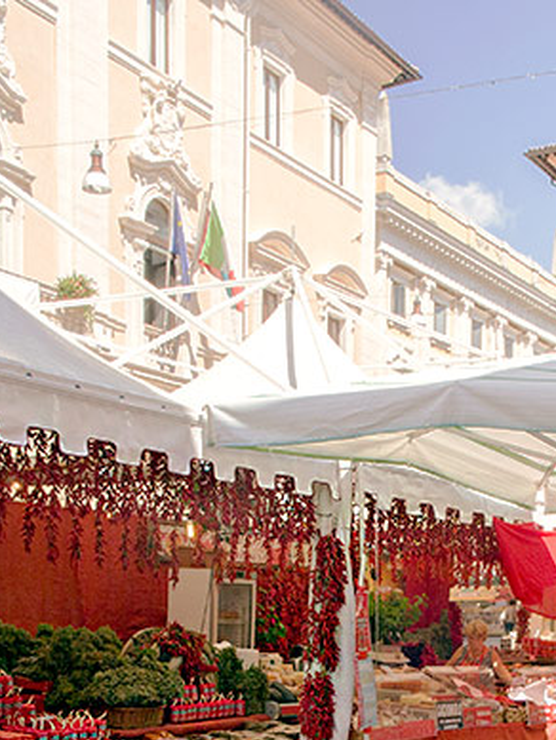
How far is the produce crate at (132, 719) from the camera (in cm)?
674.2
